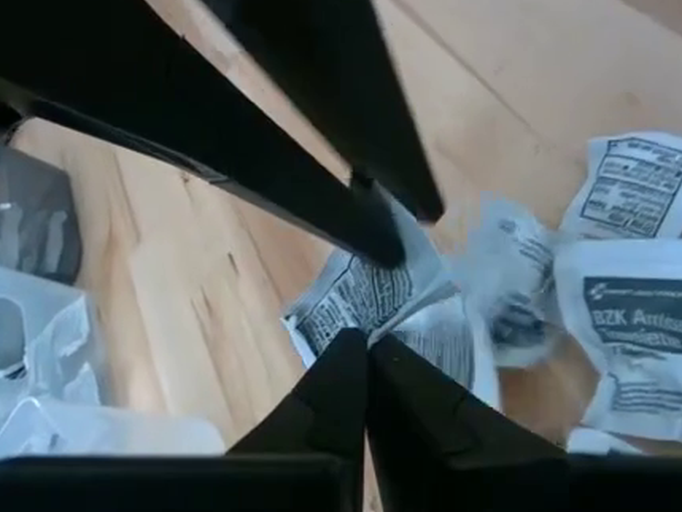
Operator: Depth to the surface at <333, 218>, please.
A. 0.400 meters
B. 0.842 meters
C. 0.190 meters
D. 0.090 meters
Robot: D
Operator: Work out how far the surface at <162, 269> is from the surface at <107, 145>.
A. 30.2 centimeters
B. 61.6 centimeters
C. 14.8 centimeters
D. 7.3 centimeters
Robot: C
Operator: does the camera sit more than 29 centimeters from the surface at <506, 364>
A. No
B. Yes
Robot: A
